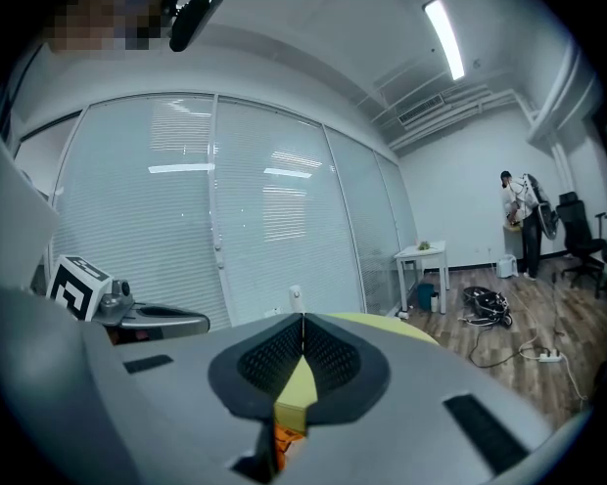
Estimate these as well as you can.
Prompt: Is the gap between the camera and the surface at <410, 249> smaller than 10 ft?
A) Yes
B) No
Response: A) Yes

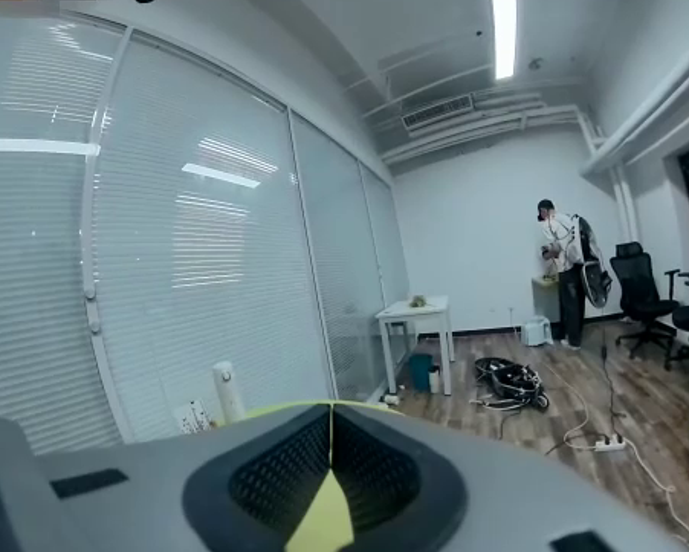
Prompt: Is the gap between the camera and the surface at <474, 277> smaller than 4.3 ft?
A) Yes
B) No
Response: B) No

